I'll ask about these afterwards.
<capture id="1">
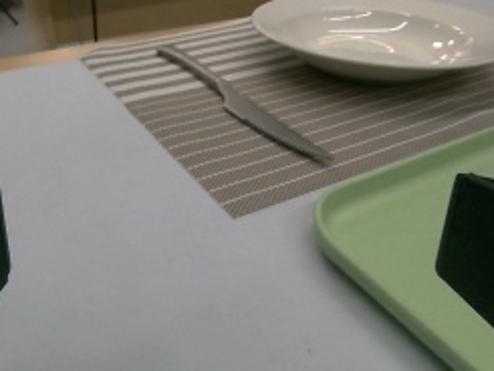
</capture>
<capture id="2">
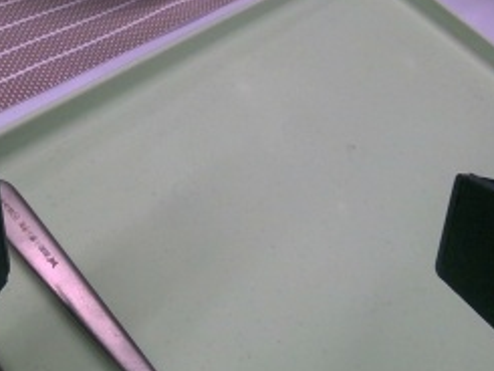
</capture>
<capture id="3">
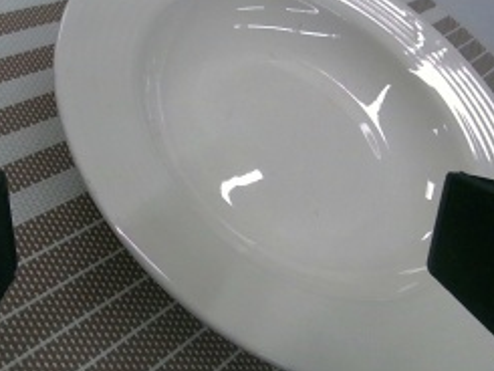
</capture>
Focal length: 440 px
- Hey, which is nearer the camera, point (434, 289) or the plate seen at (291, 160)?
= point (434, 289)
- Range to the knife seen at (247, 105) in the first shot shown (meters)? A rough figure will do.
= 0.33
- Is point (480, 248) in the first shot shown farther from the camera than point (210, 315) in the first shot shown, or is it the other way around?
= point (210, 315) in the first shot shown
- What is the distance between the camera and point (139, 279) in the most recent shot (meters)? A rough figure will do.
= 0.15
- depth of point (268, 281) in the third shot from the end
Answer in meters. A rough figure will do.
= 0.19
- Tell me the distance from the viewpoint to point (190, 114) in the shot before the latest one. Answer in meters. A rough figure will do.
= 0.19
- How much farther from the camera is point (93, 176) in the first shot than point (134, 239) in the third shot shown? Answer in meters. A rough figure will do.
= 0.13
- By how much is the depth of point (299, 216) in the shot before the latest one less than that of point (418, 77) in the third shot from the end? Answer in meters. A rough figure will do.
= 0.15
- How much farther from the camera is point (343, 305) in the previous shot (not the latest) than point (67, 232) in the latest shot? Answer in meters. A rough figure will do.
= 0.03
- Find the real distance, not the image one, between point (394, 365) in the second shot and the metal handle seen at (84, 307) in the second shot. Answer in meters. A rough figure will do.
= 0.12
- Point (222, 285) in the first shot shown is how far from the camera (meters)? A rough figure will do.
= 0.19
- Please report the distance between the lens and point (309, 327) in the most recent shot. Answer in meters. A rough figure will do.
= 0.13
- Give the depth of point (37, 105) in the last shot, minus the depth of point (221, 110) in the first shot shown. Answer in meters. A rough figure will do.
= -0.16
